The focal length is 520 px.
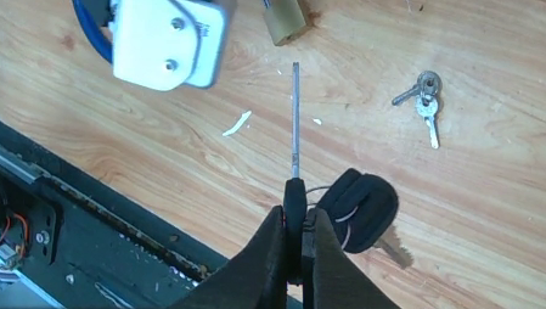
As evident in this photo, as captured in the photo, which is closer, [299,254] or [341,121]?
[299,254]

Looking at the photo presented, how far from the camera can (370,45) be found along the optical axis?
0.337 meters

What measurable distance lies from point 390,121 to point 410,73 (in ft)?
0.109

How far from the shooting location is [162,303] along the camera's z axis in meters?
0.490

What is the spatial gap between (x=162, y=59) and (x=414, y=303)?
231mm

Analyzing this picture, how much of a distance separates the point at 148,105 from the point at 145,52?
0.774 ft

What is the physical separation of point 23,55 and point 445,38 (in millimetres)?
432

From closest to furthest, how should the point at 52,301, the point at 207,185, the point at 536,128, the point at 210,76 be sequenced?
the point at 210,76, the point at 536,128, the point at 207,185, the point at 52,301

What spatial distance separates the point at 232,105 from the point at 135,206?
0.532ft

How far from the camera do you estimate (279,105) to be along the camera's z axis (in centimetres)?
38.4

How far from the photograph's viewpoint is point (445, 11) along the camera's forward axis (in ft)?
1.003

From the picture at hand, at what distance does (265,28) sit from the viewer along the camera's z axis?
381 millimetres

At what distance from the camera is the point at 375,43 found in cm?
33.4

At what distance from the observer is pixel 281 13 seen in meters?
0.357

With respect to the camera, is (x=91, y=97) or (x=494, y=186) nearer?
(x=494, y=186)

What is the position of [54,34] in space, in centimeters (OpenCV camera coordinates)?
(-20.7, -11.5, 51.9)

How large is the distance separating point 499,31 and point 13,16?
474 millimetres

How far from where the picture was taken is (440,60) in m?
0.312

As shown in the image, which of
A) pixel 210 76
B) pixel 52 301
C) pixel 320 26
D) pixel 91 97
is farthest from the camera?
pixel 52 301

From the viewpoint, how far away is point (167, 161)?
458mm

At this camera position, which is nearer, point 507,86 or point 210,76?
point 210,76

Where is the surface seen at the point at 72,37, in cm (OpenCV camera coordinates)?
(-18.5, -10.9, 50.5)

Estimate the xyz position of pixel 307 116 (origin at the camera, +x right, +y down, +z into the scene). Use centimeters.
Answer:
(2.5, -2.7, 37.2)
